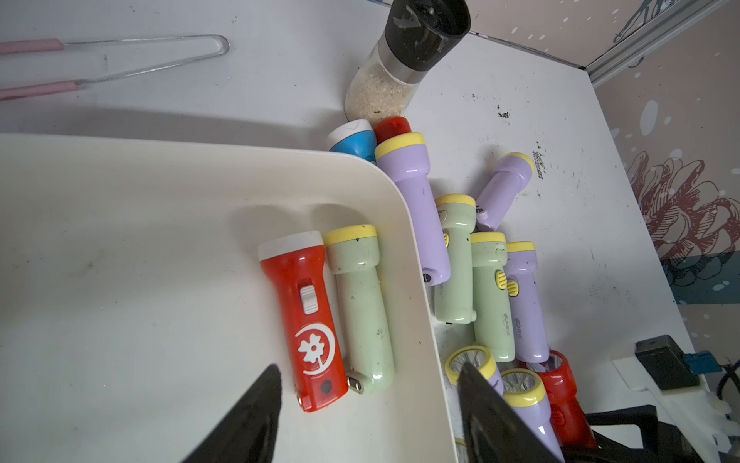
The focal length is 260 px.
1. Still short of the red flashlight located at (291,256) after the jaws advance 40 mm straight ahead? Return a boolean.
true
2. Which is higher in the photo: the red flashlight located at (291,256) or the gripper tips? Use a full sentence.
The red flashlight located at (291,256) is higher in the photo.
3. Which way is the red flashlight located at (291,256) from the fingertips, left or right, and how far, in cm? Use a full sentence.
In the left-right direction, the red flashlight located at (291,256) is displaced from the claw by 5.3 cm to the left.
